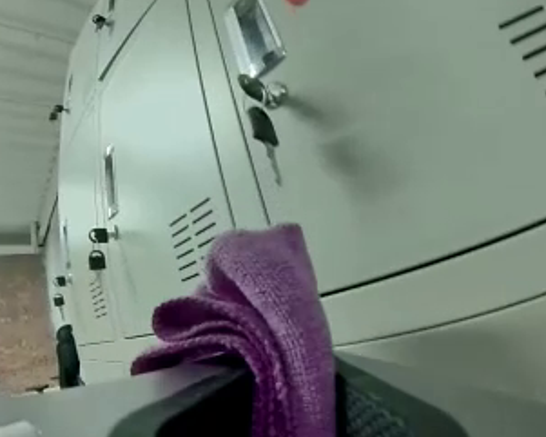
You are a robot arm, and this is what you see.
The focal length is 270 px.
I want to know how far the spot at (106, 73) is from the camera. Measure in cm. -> 44.0 centimeters.
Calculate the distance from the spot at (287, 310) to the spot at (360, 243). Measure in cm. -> 7.7 centimeters.
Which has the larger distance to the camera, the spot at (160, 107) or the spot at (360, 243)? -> The spot at (160, 107).
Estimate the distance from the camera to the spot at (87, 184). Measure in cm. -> 45.1 centimeters.
